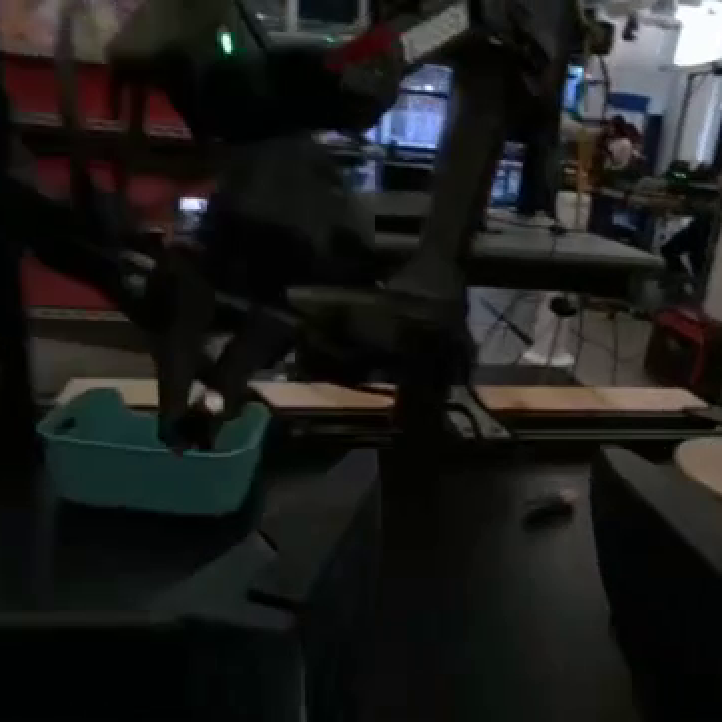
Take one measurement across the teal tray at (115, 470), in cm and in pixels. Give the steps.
Actual span ≈ 14.5 cm
Edges: (47, 443), (257, 463)
Apparent span = √((257 - 47)² + (463 - 443)²) = 211 px
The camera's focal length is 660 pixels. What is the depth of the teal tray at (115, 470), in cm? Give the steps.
Depth = focal length × actual span / apparent span = 660 × 14.5 / 211 = 45.4 cm
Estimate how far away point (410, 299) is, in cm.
55.1
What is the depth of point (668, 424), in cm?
73.2
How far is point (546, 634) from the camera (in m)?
0.41
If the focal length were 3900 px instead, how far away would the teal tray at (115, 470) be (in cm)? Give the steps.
Depth = focal length × actual span / apparent span = 3900 × 14.5 / 211 = 268.0 cm
